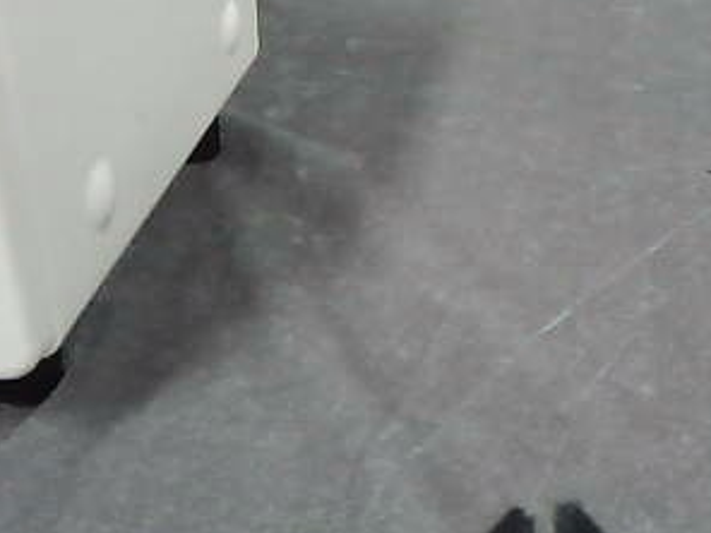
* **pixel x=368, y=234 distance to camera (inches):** 15.4
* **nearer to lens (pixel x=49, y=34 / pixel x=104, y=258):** pixel x=49, y=34
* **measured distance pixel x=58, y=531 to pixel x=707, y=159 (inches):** 11.6
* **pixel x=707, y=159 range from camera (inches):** 17.4
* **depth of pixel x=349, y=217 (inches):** 15.8
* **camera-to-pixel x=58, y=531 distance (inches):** 10.9
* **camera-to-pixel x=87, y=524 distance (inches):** 11.0
